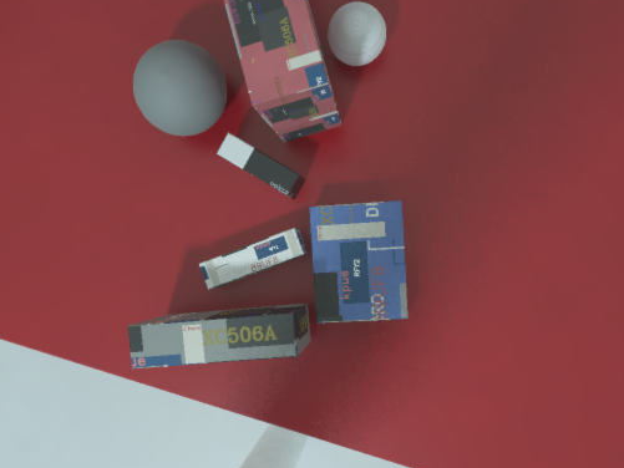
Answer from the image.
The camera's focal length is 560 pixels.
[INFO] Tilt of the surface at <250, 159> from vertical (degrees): 90°
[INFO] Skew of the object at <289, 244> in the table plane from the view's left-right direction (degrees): 20°
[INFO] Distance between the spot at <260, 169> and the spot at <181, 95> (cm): 7.4 cm
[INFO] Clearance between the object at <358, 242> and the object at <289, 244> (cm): 0.7 cm
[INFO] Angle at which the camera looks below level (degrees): 82°
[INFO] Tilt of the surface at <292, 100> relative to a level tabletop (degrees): 89°
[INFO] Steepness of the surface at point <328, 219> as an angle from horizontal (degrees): 0°
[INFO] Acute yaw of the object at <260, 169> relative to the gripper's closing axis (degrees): 31°
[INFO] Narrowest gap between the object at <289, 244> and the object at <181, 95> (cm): 9.1 cm
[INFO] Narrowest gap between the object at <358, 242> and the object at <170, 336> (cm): 0.9 cm
